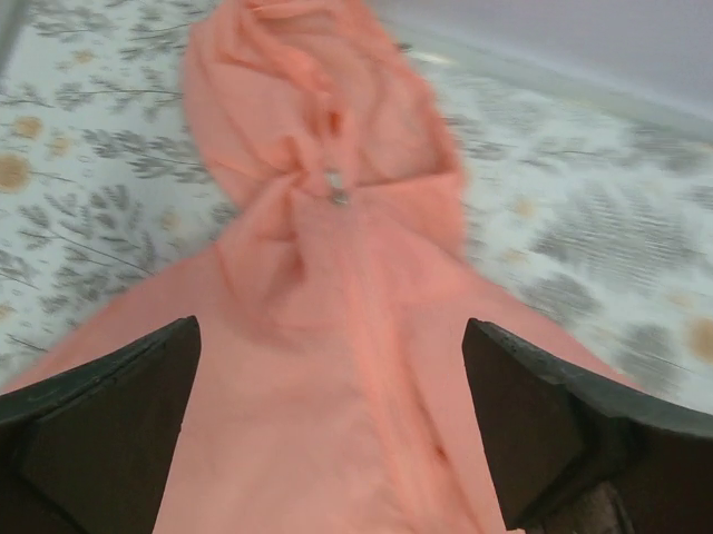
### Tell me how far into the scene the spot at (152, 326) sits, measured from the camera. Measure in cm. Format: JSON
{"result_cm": 32.2}

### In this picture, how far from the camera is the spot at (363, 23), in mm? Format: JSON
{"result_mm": 384}

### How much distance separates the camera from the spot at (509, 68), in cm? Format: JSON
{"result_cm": 42.1}

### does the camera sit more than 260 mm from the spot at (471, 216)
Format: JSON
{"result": true}

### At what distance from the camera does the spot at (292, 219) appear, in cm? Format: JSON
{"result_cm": 35.4}

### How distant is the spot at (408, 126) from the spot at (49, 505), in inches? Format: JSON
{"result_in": 13.8}

